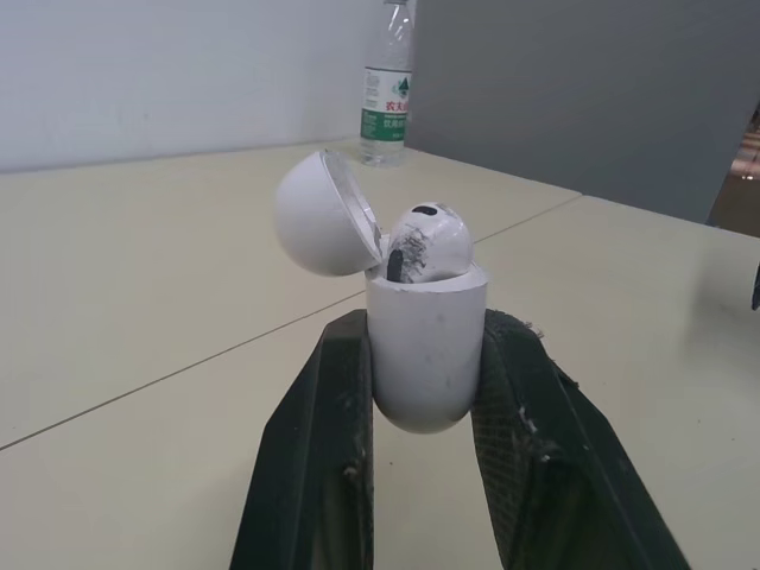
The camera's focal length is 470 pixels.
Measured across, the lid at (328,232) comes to 0.6 inches.
